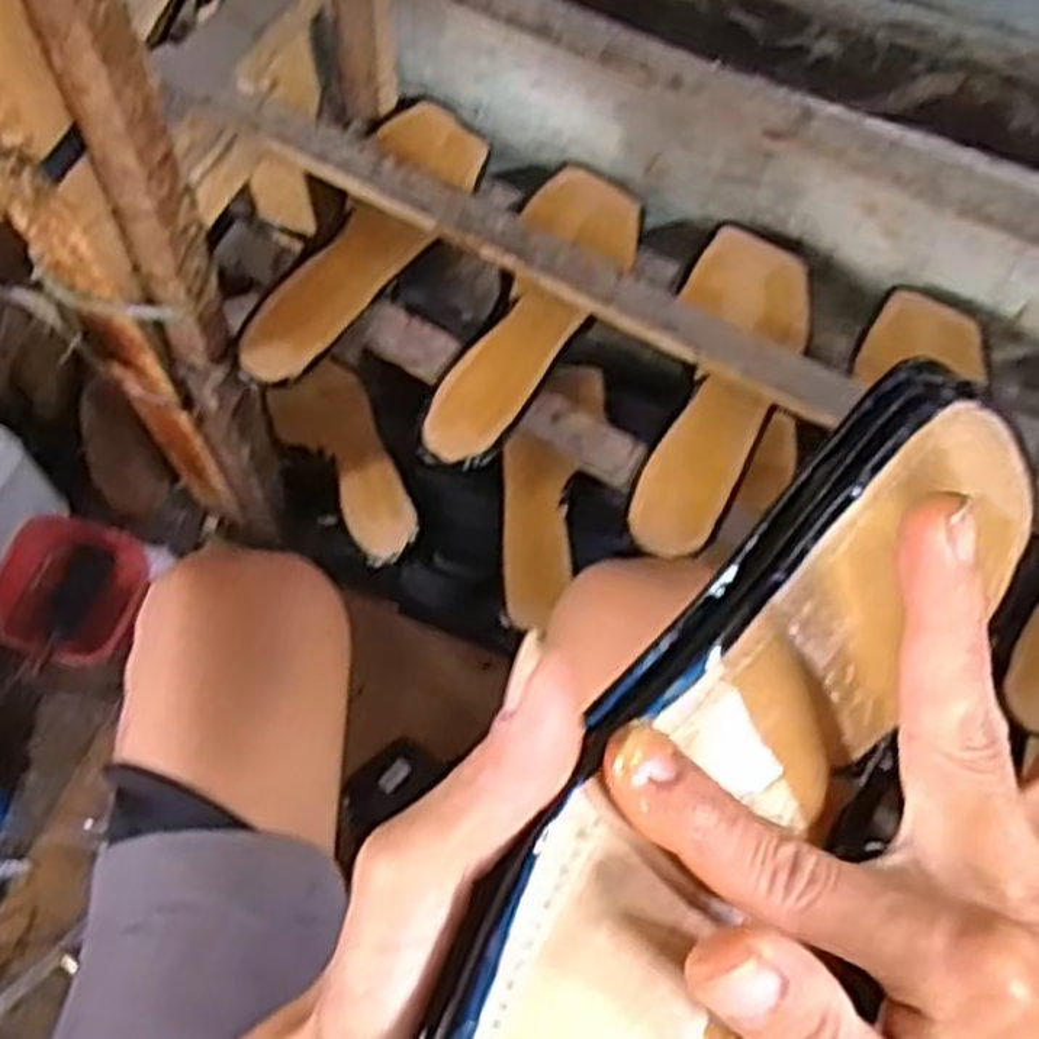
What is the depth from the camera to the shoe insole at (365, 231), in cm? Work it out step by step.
Opposite edges: (456, 119), (254, 380)
Actual size across the view ≈ 22.4 cm
Size in the image = √((456 - 254)² + (380 - 119)²) = 330 px
Focal length ≈ 1090 px
Depth = focal length × actual size / size in the image = 1090 × 22.4 / 330 = 74.0 cm
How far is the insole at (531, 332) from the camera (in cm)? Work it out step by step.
Opposite edges: (621, 187), (424, 449)
Actual size across the view ≈ 21.8 cm
Size in the image = √((621 - 424)² + (449 - 187)²) = 328 px
Depth = focal length × actual size / size in the image = 1090 × 21.8 / 328 = 72.4 cm
